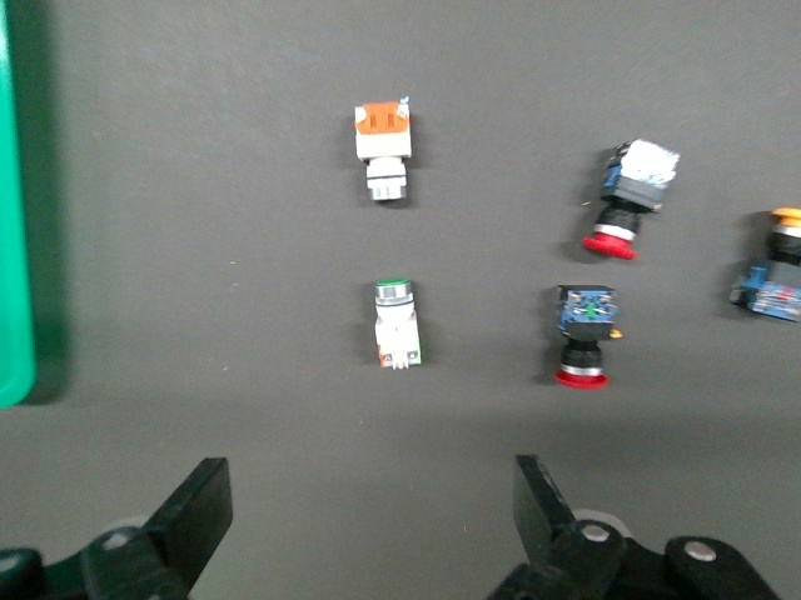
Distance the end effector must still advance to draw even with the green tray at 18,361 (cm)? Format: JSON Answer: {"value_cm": 19.5}
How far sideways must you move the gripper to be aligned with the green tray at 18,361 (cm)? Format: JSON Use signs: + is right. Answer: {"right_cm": -27.8}
